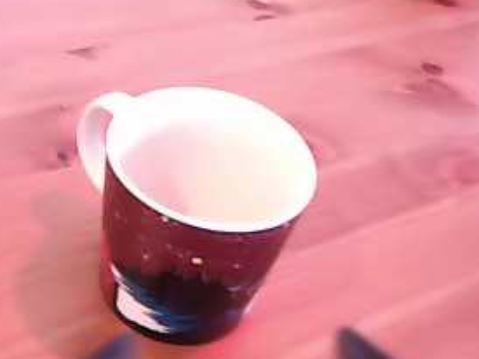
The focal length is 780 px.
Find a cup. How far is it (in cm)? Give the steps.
Location: (206, 178)
Edge pixels: (191, 88), (211, 340)
Apparent span = √((211 - 191)² + (340 - 88)²) = 253 px
Physical span ≈ 10.6 cm
Depth = focal length · physical span / apparent span = 780 · 10.6 / 253 = 32.7 cm
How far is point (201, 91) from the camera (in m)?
0.33
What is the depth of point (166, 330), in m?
0.32
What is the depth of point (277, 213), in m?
0.31
